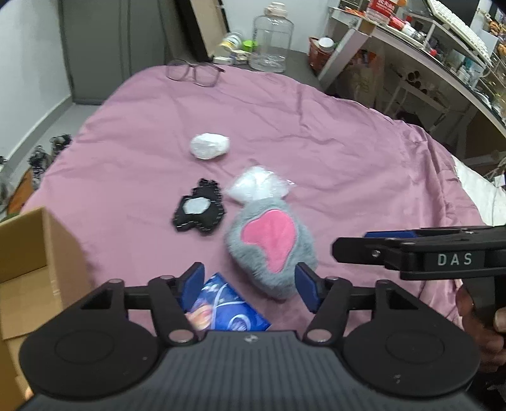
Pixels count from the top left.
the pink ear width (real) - 42 mm
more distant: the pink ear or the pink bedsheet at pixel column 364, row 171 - the pink bedsheet
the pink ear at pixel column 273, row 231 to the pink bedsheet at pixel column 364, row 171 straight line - 253 mm
